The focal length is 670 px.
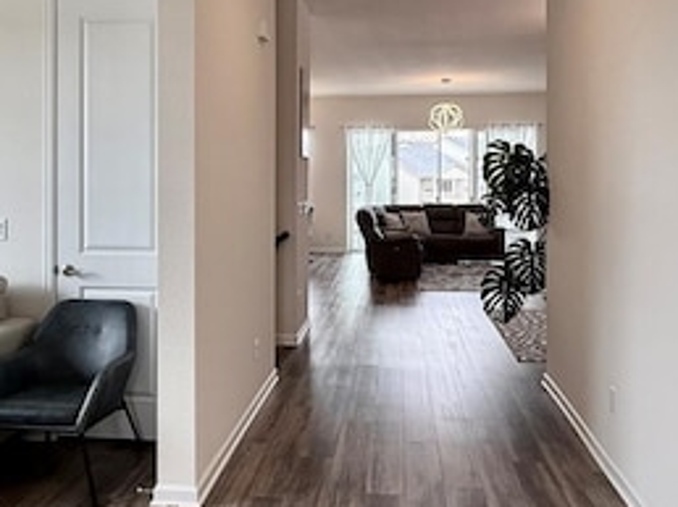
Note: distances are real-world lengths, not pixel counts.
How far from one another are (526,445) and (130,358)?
202 centimetres

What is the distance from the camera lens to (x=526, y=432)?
375 cm

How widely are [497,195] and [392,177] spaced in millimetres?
8465

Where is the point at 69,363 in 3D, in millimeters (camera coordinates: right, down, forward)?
(-1338, 522, 3331)

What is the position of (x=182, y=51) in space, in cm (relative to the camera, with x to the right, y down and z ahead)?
(-66, -85, 268)

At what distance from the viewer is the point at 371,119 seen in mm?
12334

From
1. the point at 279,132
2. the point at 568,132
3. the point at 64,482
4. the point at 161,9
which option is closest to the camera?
the point at 161,9

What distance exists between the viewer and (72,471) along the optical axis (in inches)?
128

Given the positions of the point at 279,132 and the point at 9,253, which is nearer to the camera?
the point at 9,253

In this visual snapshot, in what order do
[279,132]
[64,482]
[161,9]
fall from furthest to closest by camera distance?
[279,132], [64,482], [161,9]

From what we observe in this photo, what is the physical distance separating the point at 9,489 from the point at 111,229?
1.28m

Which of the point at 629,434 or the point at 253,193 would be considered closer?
the point at 629,434

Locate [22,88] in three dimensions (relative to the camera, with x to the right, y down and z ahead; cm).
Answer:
(-171, -91, 346)

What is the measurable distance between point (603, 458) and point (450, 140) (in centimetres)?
976

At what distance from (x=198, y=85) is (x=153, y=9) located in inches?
35.6

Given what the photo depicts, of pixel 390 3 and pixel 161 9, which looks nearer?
pixel 161 9

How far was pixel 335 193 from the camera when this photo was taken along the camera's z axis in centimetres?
1264

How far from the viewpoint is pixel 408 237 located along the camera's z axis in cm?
928

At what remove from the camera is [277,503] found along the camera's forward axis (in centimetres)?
292

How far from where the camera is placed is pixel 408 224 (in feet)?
36.3

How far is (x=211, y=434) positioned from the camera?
10.2ft

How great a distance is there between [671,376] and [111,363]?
2269 millimetres

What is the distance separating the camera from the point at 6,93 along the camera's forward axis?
136 inches
